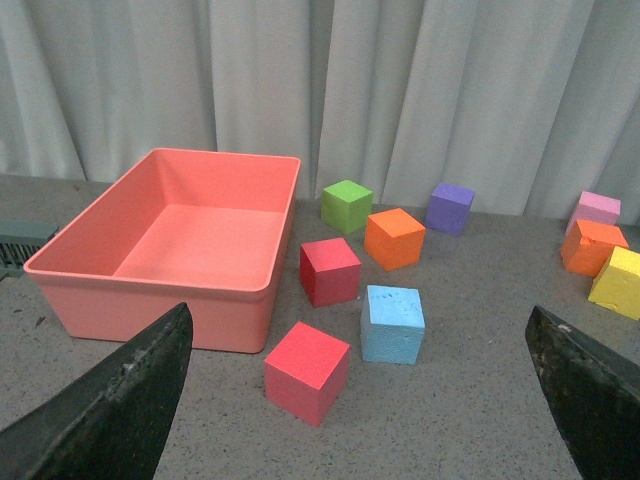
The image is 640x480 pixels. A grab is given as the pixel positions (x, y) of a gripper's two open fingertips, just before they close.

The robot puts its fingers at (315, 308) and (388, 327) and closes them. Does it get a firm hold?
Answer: No

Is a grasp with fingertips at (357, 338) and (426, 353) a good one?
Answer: Yes

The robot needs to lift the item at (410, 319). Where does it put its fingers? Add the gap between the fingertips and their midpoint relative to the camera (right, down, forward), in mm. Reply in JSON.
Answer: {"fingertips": [[352, 326], [428, 331]], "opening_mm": 84, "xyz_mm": [78, 92, 441]}

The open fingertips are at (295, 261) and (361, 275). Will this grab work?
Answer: Yes

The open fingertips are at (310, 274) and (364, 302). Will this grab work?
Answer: No

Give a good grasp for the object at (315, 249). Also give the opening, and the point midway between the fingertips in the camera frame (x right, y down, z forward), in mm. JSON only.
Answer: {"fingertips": [[296, 264], [363, 278]], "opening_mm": 90, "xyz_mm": [13, 33, 520]}

